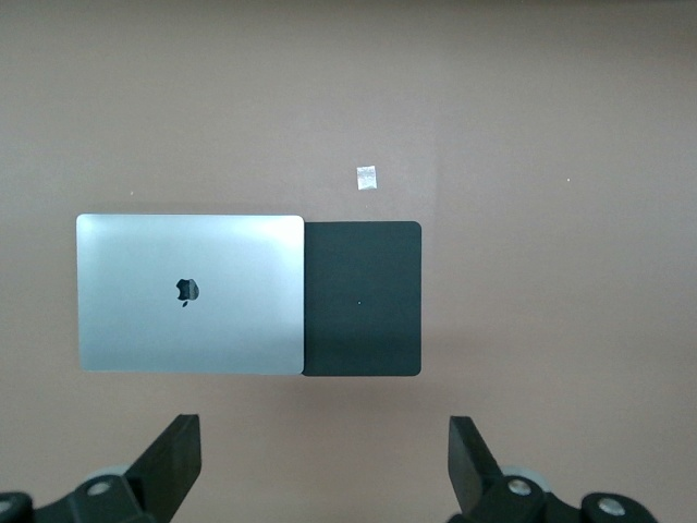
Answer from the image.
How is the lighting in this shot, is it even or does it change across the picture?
The lighting is soft and a bit uneven, with the top edge of the picture looking darker.

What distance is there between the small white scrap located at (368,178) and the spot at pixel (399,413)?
About 31.6 centimeters.

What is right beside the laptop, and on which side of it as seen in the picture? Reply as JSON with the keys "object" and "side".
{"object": "dark rectangular mat", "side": "right"}

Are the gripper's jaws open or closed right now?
The gripper is open, with its two jaws spread well apart.

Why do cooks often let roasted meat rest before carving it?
Resting lets the juices settle back through the meat, so less runs out when it is cut.

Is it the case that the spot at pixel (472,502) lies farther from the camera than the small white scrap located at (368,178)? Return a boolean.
False

